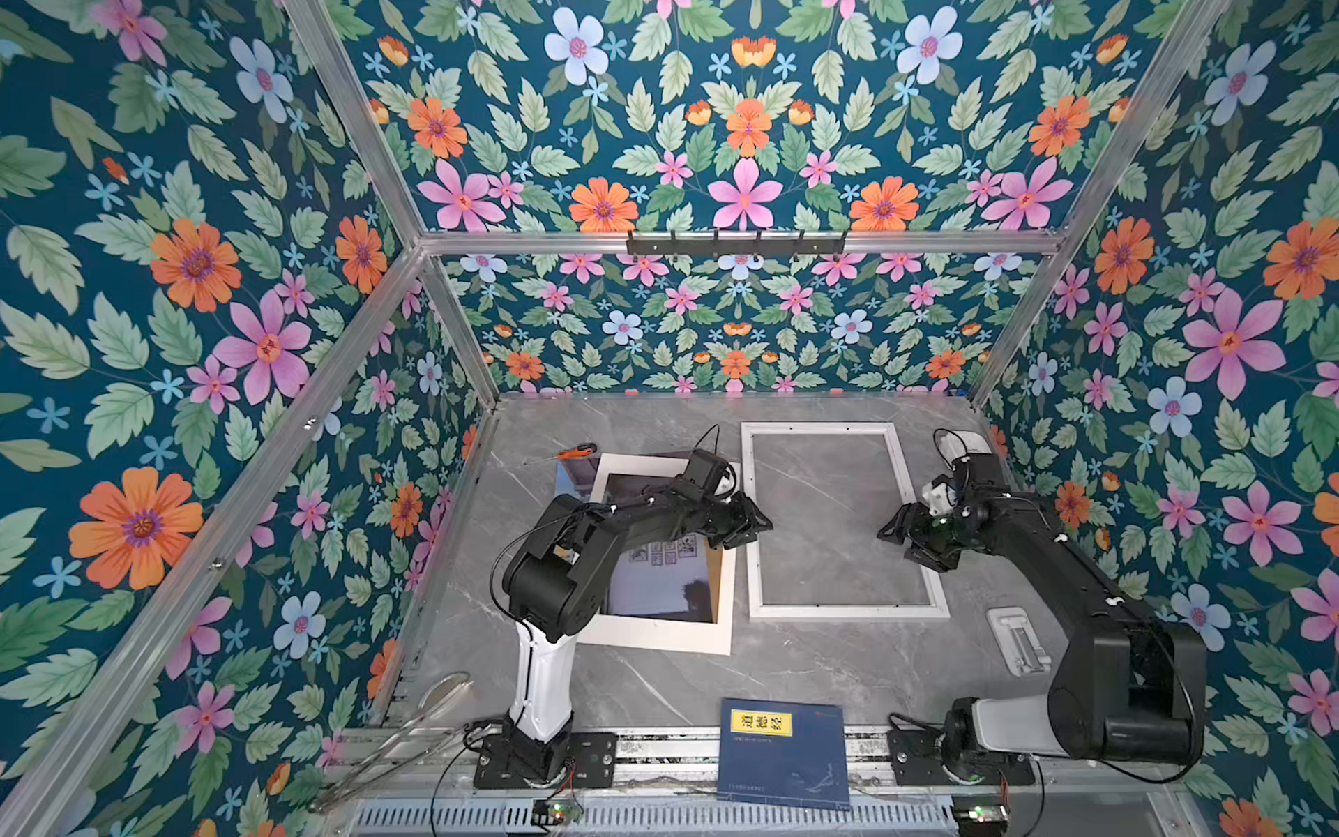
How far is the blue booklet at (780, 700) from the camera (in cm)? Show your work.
Physical span ≈ 19.3 cm
Edges: (718, 699), (842, 701)
Span in pixels = √((842 − 718)² + (701 − 699)²) = 124 px
Focal length ≈ 510 px
Depth = focal length × physical span / span in pixels = 510 × 19.3 / 124 = 79.4 cm
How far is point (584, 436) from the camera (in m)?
1.148
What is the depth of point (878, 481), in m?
1.046
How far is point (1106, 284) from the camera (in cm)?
87.0
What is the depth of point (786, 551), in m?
0.973
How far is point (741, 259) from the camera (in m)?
0.992
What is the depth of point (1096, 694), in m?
0.426
